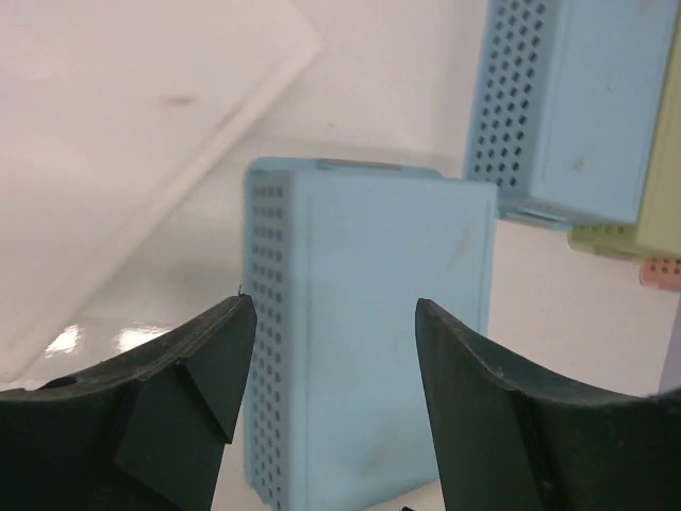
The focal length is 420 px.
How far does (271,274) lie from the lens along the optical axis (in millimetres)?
287

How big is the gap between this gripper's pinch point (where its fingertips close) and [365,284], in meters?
0.16

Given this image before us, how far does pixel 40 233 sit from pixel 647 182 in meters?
0.59

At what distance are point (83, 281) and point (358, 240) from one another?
19.6 cm

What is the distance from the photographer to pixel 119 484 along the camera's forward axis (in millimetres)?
68

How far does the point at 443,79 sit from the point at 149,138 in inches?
11.23

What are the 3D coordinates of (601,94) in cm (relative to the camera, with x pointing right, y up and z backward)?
(25.6, 16.5, -41.0)

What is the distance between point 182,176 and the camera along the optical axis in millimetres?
313

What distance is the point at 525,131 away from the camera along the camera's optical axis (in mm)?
389

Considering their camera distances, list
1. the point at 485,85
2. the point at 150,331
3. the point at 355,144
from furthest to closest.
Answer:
1. the point at 485,85
2. the point at 355,144
3. the point at 150,331

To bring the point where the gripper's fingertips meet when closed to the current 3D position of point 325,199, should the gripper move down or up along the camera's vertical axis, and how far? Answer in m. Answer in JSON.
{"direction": "up", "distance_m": 0.056}

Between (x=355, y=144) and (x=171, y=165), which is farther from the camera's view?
(x=355, y=144)

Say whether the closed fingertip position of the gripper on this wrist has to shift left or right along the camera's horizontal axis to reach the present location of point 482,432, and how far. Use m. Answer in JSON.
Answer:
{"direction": "right", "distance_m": 0.029}

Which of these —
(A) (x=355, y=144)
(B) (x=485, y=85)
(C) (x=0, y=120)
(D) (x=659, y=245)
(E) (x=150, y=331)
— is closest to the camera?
(C) (x=0, y=120)

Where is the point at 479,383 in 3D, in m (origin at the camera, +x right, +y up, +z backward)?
(0.024, -0.023, -0.076)

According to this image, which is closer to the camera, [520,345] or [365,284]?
[365,284]

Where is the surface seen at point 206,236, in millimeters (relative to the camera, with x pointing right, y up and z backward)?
(-109, 18, -327)

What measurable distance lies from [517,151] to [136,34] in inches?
13.20

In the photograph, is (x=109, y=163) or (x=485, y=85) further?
(x=485, y=85)

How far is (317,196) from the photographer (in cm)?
27.6

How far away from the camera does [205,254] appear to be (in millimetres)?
329

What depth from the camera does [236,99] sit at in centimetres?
32.5

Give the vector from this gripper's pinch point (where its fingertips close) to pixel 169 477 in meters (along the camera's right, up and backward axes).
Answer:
(-0.030, -0.027, 0.068)

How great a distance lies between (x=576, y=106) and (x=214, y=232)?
354 mm

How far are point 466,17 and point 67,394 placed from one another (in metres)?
0.48

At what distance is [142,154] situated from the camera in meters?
0.30

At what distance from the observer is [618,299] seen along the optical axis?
0.63 meters
